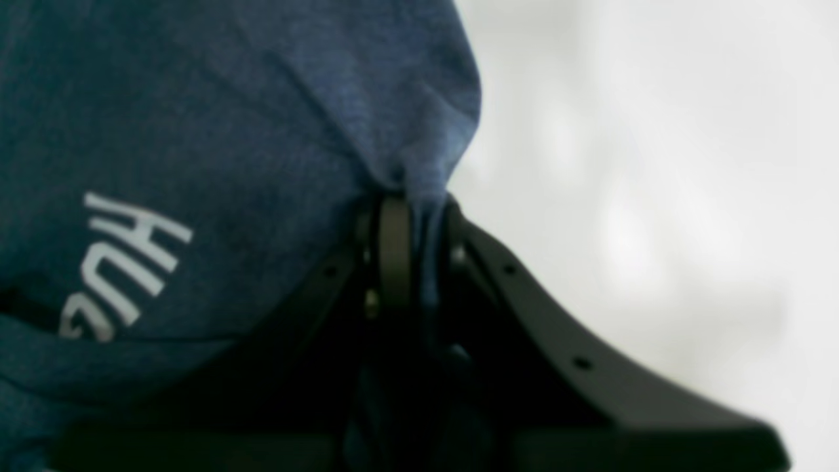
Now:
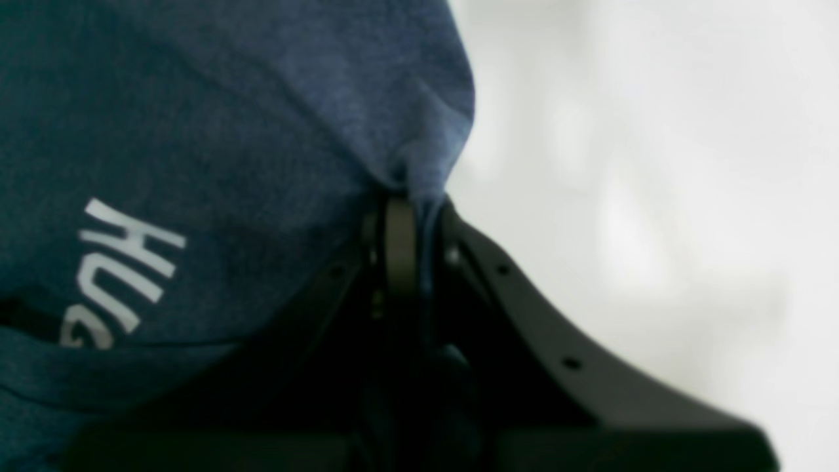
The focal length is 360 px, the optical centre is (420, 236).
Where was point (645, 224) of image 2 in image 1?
[618, 188]
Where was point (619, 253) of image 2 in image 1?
[592, 219]
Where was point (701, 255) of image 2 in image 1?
[677, 217]
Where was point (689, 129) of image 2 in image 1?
[657, 88]
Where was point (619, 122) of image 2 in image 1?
[586, 85]
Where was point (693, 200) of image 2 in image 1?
[665, 161]
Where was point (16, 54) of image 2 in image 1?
out of view
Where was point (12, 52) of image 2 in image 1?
out of view
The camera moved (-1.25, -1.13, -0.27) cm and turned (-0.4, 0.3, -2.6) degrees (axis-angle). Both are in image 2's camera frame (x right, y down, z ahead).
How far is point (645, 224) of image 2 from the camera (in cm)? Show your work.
In image 1: (618, 188)
Lens distortion: small
With the camera's turn undone = (618, 188) rotated by (0.4, -0.3, 2.6) degrees = (618, 195)
Parallax in y = 195 - 224 = -29 px
Pixels from centre = 195 - 236 = -41 px
Depth = (focal length × move down - pixels from centre × move ahead) / parallax = (360 × (-1.13) - (-41) × (-0.27)) / (-29) = (-406.8 - 11.07) / (-29) = -417.87 / (-29) = 14.4 cm
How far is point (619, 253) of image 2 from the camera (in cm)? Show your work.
In image 1: (592, 219)
Lens distortion: small
With the camera's turn undone = (592, 219) rotated by (0.4, -0.3, 2.6) degrees = (590, 224)
Parallax in x = 590 - 619 = -29 px
Pixels from centre = 590 - 420 = 170 px
Depth = (focal length × move right - pixels from centre × move ahead) / parallax = (360 × (-1.25) - 170 × (-0.27)) / (-29) = (-450 - (-45.9)) / (-29) = -404.1 / (-29) = 13.9 cm
